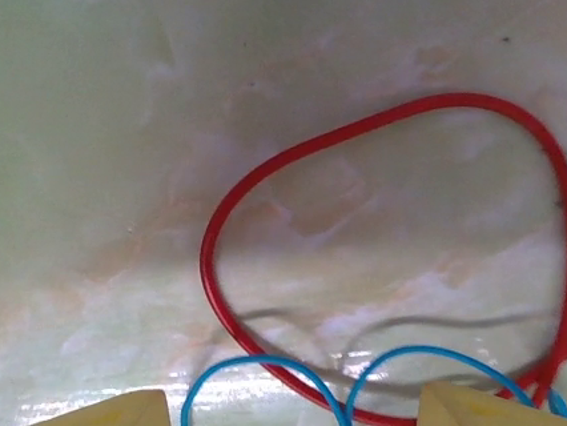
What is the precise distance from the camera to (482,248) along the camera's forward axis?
128 millimetres

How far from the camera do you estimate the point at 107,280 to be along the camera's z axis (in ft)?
0.43

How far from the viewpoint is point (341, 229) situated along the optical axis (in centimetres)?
12.7

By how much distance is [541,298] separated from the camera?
13.1 cm

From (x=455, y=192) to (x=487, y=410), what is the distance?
0.06 meters

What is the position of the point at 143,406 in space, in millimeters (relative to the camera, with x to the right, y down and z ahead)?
(-22, 31, 82)

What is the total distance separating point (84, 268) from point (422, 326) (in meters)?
0.09

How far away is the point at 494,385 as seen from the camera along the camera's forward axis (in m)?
0.14

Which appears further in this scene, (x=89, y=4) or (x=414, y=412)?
(x=414, y=412)

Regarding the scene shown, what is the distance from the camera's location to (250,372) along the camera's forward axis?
5.32 inches

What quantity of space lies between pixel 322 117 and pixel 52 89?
0.208 feet

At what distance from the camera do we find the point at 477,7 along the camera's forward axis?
11.6 cm

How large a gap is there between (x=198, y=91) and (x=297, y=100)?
0.02 meters

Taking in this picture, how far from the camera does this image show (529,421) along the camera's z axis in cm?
7.4

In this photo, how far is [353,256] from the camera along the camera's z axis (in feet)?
0.42

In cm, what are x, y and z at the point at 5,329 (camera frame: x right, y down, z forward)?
(-7.2, 3.0, 13.3)

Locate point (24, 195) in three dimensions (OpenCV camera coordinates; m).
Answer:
(-0.063, -0.004, 0.126)

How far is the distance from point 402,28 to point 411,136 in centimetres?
2.5
